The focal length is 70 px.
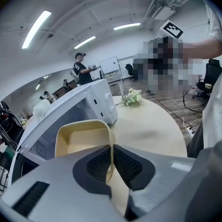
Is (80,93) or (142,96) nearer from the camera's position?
(80,93)

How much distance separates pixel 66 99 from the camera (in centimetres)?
20.1

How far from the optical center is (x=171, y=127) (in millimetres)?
255

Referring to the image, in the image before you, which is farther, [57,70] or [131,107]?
[57,70]

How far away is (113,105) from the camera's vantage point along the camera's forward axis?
0.359 metres

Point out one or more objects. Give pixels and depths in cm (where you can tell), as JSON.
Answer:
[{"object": "container", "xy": [82, 139]}, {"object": "microwave", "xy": [82, 104], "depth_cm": 31.9}]

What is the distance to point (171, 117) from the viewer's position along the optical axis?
0.292m

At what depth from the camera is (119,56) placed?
3.641 meters

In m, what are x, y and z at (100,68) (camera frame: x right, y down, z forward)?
(-0.762, -3.134, 4.349)

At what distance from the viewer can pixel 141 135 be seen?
29.0 cm

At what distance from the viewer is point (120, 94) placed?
2.641m

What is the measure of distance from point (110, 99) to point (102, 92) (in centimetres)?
5.5

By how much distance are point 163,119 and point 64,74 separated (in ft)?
22.119

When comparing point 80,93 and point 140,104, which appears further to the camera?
point 140,104

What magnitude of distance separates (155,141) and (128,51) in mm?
5175

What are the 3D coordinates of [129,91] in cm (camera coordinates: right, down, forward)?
(16.2, -17.1, 53.9)

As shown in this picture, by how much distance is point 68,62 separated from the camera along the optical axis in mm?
3455

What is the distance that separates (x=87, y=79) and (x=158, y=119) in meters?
1.855
